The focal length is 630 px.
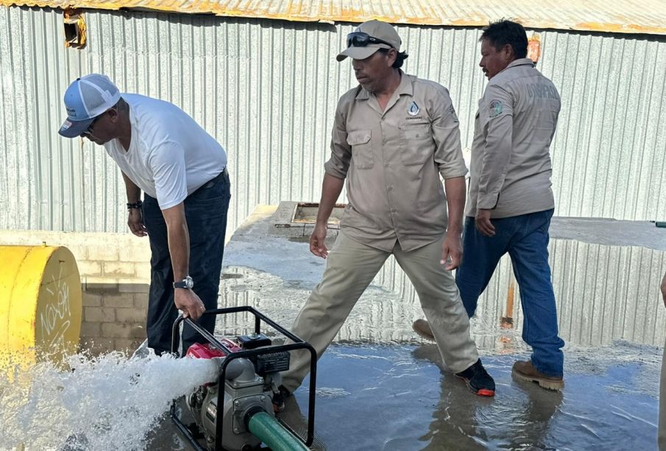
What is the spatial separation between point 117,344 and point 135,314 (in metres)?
0.51

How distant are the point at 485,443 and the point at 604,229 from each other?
20.0 ft

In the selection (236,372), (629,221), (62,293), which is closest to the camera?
(236,372)

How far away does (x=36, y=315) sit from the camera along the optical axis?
4.41m

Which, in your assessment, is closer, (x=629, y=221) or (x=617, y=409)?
(x=617, y=409)

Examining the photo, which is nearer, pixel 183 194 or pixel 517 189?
pixel 183 194

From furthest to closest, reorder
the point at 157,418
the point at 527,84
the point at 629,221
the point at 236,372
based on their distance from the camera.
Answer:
the point at 629,221 > the point at 527,84 > the point at 157,418 > the point at 236,372

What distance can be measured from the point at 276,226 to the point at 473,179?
4326 mm

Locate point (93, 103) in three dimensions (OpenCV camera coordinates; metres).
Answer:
(-1.07, -0.54, 2.79)

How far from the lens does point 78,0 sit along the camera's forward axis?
8.88 m

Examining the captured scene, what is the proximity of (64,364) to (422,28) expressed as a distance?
22.6ft

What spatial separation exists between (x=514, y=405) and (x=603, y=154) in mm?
7487

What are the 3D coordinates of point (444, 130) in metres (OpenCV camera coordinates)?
(0.55, -0.47, 3.08)

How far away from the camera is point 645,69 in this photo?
948cm

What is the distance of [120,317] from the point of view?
30.3 ft

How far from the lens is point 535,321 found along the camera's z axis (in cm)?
346

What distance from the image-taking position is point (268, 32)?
923cm

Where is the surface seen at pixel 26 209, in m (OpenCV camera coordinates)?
(-4.66, -0.25, 9.56)

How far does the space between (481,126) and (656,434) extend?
1.82 meters

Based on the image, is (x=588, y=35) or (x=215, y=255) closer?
(x=215, y=255)

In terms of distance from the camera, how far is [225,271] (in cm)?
586

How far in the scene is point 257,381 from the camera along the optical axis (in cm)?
250

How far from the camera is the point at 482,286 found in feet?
12.4
